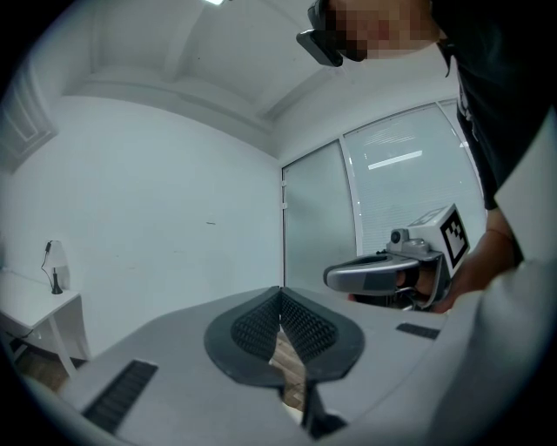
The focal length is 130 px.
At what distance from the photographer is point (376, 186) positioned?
102.7 cm

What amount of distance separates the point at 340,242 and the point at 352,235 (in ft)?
0.44

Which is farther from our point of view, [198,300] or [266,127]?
[266,127]

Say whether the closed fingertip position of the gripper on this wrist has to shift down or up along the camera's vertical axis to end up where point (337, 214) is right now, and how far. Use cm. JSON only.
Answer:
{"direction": "up", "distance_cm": 14.1}

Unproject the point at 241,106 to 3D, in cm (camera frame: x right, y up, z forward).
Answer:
(-63.5, 203.6, 180.9)

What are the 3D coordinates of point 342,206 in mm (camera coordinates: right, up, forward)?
(663, 166, 1265)

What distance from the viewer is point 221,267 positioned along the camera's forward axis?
121.2 centimetres

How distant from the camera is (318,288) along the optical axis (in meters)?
1.34

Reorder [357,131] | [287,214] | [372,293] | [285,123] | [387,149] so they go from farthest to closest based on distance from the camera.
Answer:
[285,123], [287,214], [357,131], [387,149], [372,293]

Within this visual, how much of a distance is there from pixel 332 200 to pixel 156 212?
1.71 m

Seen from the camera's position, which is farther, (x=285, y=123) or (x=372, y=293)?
(x=285, y=123)

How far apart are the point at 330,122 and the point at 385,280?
2006mm

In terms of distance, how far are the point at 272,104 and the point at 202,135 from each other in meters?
1.47

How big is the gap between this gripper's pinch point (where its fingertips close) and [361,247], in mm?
1232

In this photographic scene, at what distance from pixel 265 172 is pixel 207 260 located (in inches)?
53.83

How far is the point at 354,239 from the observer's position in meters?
1.15

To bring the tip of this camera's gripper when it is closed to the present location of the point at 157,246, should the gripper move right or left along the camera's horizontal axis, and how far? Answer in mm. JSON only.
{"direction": "left", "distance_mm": 1018}

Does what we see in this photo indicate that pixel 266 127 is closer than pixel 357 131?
No

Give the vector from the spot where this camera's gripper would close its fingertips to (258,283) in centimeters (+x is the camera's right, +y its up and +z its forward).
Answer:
(-24.1, -65.7, 134.2)

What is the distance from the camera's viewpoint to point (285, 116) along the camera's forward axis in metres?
2.09

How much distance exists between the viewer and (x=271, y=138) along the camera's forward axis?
7.452 feet

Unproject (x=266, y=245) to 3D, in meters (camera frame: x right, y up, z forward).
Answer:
(-0.139, -0.277, 1.618)

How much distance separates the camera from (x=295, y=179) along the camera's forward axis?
1.75 metres

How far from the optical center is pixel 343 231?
123.7 centimetres

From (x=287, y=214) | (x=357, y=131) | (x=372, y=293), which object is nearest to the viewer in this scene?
(x=372, y=293)

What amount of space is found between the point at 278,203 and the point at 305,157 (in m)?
0.75

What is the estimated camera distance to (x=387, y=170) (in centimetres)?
95.7
